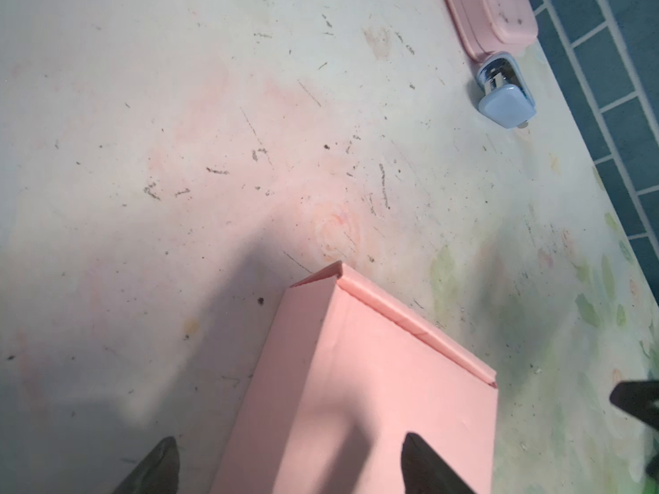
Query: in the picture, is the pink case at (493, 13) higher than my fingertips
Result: Yes.
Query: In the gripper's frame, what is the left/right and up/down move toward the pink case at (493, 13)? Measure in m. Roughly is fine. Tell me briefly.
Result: It needs 0.18 meters right and 0.16 meters up.
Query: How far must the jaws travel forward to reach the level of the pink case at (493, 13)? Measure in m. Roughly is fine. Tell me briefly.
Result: 0.25 meters or so.
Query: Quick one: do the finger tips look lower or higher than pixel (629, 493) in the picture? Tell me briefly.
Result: The finger tips are higher in the picture.
